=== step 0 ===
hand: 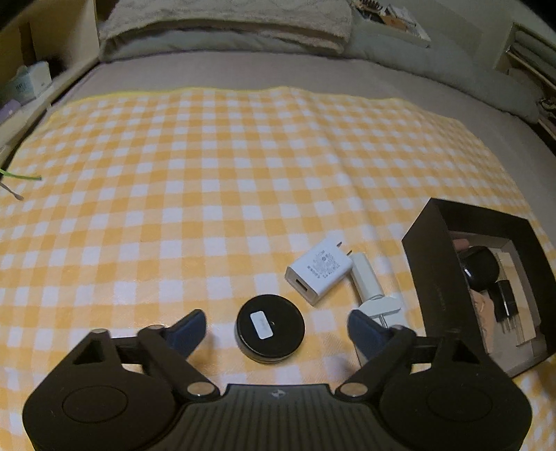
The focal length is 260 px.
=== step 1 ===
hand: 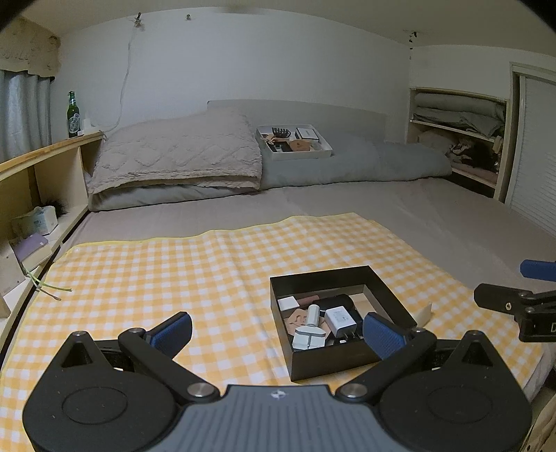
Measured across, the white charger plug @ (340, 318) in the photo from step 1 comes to 0.038 m.
